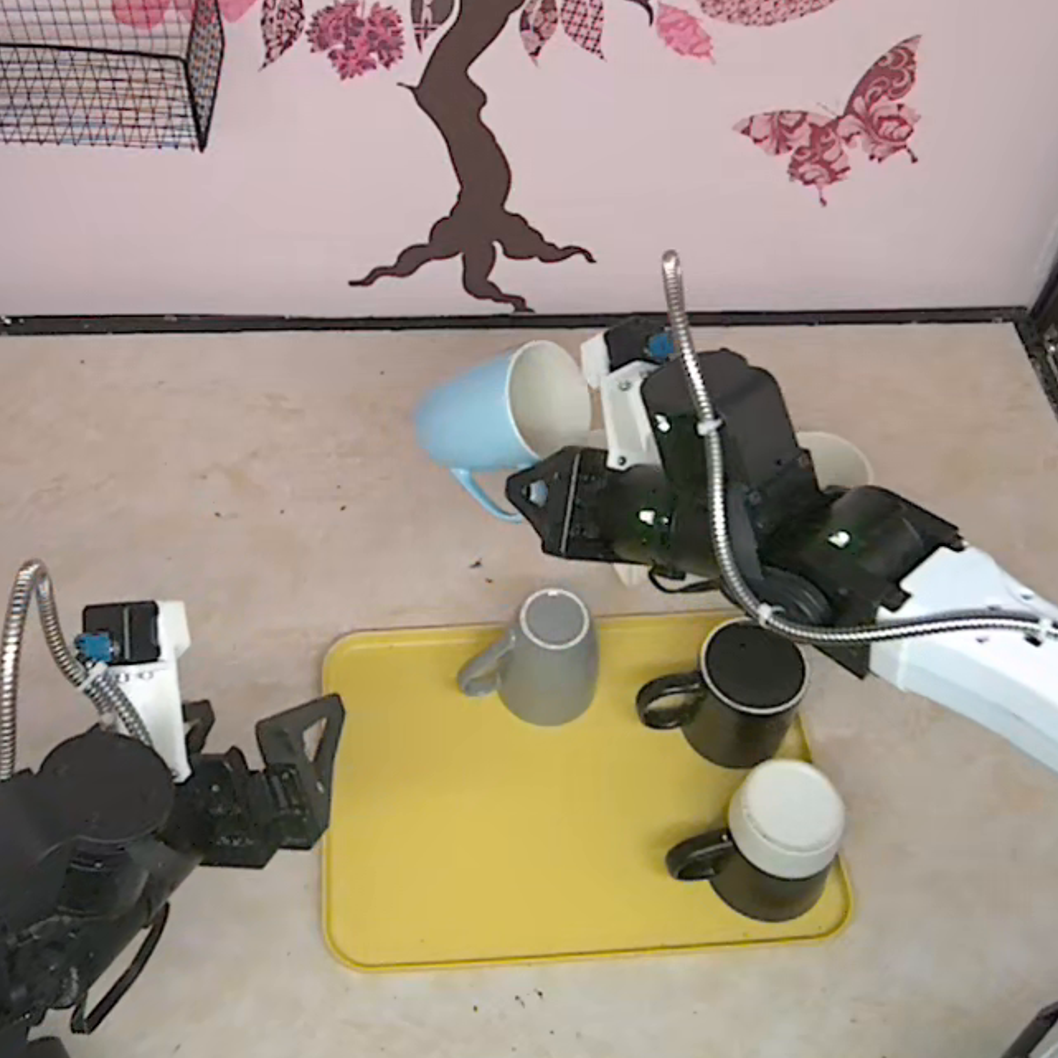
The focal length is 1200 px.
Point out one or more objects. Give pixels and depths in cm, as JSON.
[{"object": "yellow plastic tray", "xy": [459, 824], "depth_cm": 91.3}, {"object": "black mug white base", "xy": [784, 831], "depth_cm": 79.2}, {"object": "all black mug", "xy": [740, 705], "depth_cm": 85.7}, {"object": "grey mug", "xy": [542, 669], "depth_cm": 92.5}]
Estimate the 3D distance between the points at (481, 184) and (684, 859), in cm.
64.8
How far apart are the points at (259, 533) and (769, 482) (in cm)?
59.5
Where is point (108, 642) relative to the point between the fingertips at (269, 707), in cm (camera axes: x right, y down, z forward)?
-6.4, -5.7, -11.1
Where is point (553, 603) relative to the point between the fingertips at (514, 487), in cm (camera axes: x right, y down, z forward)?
3.7, 9.2, 10.8
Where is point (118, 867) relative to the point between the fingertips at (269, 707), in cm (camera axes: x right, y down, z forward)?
-3.3, 1.8, -20.9
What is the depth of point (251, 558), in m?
1.07
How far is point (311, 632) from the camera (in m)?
1.01
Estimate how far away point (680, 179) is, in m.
1.17
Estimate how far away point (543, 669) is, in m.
0.93
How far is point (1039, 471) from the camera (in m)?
1.12
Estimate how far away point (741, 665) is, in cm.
87.6
